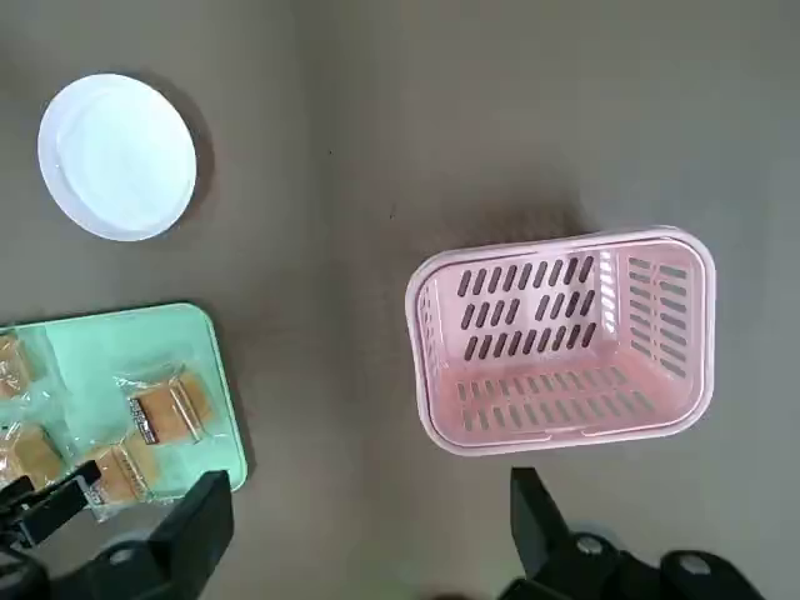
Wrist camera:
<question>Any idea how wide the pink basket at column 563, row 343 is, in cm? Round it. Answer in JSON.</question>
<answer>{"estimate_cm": 27}</answer>
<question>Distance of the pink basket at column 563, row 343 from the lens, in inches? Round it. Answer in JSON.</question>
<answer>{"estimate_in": 23}</answer>
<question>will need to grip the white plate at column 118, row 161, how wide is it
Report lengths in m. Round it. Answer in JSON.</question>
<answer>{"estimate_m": 0.19}</answer>
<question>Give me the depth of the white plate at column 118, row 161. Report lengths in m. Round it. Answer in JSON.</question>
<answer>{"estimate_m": 0.57}</answer>
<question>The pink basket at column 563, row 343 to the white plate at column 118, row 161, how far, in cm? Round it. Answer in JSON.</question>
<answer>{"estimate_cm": 58}</answer>
